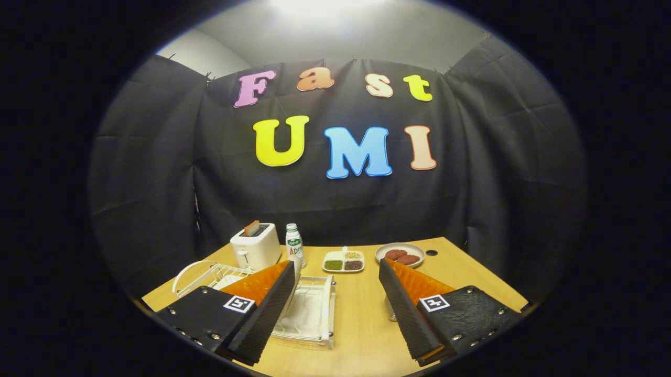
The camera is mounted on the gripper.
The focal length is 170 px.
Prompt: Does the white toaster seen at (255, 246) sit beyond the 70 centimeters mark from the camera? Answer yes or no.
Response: no

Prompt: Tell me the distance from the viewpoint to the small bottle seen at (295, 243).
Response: Judging by eye, the small bottle seen at (295, 243) is 54.4 centimeters from the camera.

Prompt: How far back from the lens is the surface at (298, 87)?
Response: The surface at (298, 87) lies at roughly 84.3 centimeters from the camera.

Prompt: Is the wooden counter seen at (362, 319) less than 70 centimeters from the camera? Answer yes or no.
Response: yes

